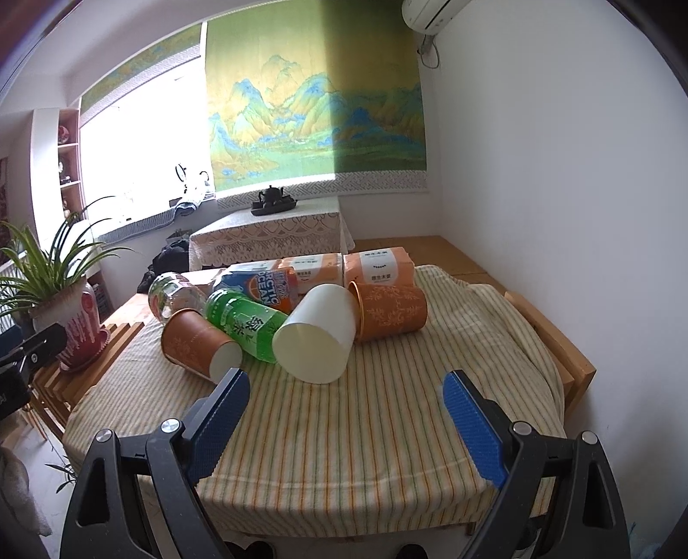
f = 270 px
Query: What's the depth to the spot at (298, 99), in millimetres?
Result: Maybe 1435 millimetres.
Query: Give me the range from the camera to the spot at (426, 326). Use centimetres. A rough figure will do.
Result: I'd say 32 centimetres.
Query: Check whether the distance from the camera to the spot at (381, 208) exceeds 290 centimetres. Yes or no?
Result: no
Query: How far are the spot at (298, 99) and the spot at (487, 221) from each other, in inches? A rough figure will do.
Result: Roughly 54 inches in a straight line.
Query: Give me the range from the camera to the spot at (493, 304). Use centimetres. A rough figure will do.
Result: Its depth is about 38 centimetres.
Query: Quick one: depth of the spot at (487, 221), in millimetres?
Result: Around 1167 millimetres.
